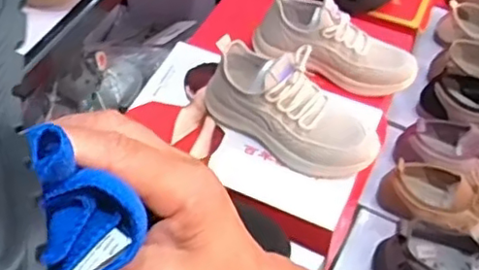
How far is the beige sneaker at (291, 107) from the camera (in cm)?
79.6
